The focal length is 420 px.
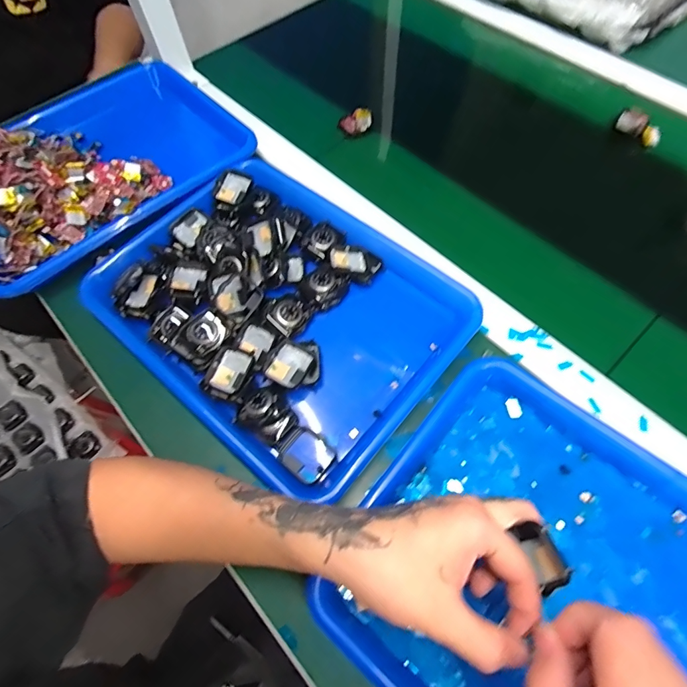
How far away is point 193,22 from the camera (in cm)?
115.7

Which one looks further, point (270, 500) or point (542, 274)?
point (542, 274)

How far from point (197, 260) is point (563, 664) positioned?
0.414 meters

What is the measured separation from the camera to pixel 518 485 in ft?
1.100

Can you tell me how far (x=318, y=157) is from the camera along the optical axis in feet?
2.938

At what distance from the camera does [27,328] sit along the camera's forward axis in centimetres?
81.6

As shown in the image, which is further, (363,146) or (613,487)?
(363,146)

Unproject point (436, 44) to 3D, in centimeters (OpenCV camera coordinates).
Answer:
(17.3, -55.7, 77.9)

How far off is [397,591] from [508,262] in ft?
3.109

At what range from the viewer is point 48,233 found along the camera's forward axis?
446 millimetres

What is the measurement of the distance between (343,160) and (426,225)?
257 millimetres

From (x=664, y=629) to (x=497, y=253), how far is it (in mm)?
855

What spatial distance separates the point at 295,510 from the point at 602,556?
0.782 feet

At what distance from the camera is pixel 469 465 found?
34.6cm

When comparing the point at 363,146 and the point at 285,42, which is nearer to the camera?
the point at 285,42

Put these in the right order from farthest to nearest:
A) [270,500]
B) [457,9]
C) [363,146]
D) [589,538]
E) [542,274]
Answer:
1. [542,274]
2. [363,146]
3. [457,9]
4. [589,538]
5. [270,500]

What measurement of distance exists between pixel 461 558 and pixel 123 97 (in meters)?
0.669

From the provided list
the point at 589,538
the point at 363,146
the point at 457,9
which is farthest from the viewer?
the point at 363,146

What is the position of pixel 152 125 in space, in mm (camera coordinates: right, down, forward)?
(-271, -310, 596)

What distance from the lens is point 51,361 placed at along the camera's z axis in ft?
2.505

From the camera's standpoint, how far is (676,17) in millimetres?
589

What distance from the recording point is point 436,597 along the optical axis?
0.221 metres

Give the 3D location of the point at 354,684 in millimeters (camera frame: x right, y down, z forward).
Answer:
(8, 243, 299)
